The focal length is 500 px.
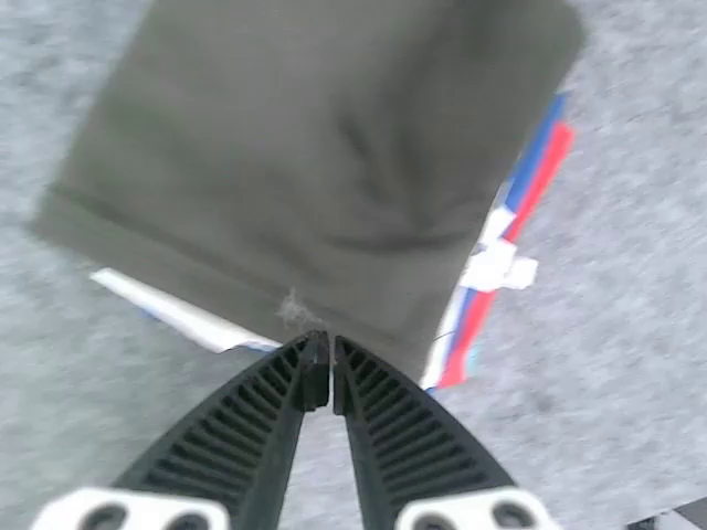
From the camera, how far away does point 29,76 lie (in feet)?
0.764

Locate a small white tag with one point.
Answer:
(497, 265)

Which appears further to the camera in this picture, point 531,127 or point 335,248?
point 531,127

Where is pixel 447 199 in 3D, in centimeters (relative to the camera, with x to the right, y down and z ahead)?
(4.2, -3.4, 25.4)

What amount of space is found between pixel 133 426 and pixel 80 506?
218mm

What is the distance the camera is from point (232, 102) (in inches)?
9.14

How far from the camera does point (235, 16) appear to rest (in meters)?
0.233

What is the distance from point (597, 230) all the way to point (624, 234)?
19 mm

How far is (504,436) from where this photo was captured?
308mm

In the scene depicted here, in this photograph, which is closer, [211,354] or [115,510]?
[115,510]

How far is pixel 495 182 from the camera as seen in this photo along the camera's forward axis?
0.259 m

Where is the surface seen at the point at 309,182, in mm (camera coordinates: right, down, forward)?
(-25, -38, 228)

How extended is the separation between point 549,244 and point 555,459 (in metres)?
0.137

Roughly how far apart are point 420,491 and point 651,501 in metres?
0.333

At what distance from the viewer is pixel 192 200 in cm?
22.4

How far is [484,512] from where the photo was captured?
0.072 m

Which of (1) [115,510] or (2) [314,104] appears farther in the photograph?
(2) [314,104]

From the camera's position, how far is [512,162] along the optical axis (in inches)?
10.29
